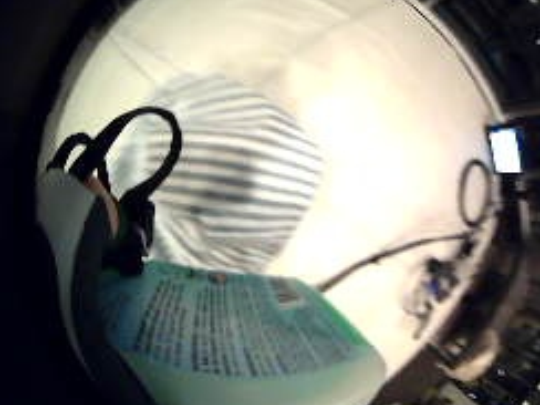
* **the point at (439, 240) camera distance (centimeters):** 24.4
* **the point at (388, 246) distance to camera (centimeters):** 24.0
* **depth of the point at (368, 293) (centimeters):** 26.0
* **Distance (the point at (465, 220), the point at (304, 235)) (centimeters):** 39.1
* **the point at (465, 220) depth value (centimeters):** 24.0
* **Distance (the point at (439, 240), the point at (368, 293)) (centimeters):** 18.4
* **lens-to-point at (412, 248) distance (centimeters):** 24.8
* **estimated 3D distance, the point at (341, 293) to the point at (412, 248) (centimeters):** 15.2
